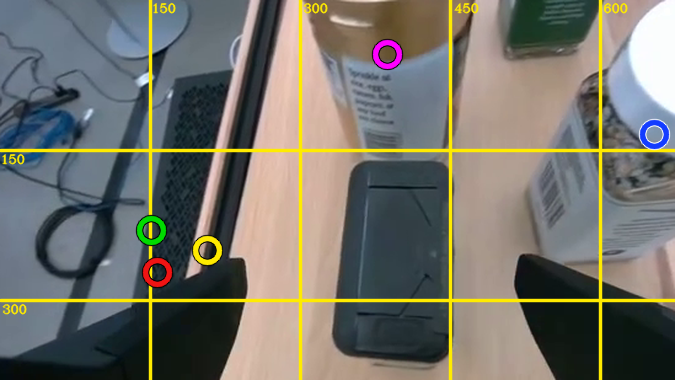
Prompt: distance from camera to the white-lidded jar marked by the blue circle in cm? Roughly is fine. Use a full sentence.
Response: Along the camera's viewing axis, the white-lidded jar marked by the blue circle is 9 centimeters out.

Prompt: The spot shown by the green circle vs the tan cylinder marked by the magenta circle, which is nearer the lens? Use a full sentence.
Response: Checking the spot shown by the green circle against the tan cylinder marked by the magenta circle, the one with less depth is the tan cylinder marked by the magenta circle.

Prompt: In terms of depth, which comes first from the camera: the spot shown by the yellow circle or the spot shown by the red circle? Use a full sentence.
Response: Of the spot shown by the red circle and the spot shown by the yellow circle, the one nearer the lens is the spot shown by the yellow circle.

